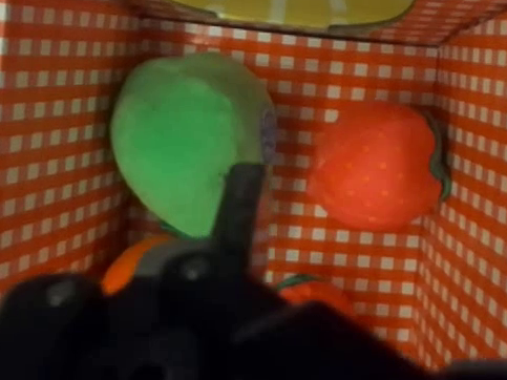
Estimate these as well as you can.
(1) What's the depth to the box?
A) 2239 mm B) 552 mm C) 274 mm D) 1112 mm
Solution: C)
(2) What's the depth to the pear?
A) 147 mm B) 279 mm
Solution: B)
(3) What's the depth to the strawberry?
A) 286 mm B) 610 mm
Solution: A)
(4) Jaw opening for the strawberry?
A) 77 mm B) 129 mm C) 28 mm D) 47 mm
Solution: D)
